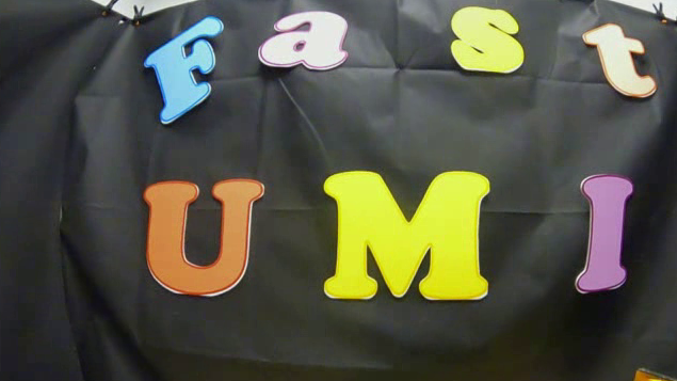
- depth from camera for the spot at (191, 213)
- 74.6 centimetres
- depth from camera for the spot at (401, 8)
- 76.6 centimetres
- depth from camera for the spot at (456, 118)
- 72.4 centimetres
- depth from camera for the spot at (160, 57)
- 85.2 centimetres
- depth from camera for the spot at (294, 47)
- 80.8 centimetres
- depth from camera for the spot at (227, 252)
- 71.5 centimetres
